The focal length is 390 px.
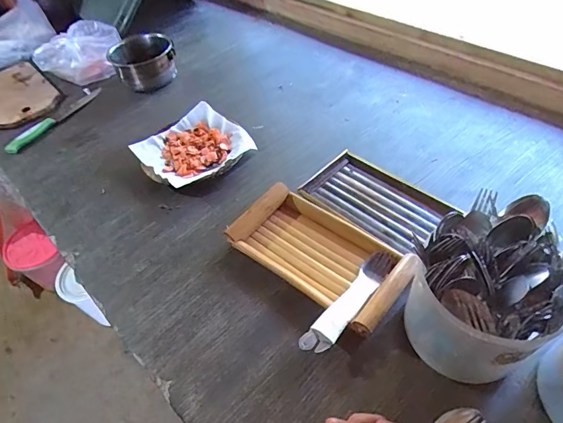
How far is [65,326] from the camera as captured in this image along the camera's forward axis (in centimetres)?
159.2

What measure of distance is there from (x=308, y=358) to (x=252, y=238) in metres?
0.197

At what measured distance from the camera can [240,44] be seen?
1.020 m

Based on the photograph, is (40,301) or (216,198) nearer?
(216,198)

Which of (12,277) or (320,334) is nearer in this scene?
(320,334)

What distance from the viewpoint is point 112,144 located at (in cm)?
79.6

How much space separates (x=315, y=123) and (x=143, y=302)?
0.462 meters

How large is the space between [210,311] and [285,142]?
0.360 meters

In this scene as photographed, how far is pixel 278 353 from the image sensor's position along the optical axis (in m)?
0.485

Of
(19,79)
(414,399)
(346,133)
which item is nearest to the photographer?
(414,399)

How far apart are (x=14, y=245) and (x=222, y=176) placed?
1.341 metres

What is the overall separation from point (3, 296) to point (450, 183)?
1.939 m

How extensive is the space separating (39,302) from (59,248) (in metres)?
1.370

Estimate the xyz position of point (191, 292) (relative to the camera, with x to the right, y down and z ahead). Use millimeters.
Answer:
(-129, 115, 555)

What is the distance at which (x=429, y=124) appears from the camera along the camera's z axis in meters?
0.733

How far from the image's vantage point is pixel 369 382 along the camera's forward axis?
45.6 cm

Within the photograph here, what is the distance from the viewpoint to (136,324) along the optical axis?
0.526 m

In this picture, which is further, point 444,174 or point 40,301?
point 40,301

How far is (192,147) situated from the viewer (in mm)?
738

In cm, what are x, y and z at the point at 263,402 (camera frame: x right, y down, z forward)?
(-2.1, 22.0, 45.0)

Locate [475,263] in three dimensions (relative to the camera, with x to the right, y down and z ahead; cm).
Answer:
(17.5, 4.7, 35.3)

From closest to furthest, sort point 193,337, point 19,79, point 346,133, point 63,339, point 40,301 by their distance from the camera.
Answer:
point 193,337 < point 346,133 < point 19,79 < point 63,339 < point 40,301

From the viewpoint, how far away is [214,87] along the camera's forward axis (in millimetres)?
903
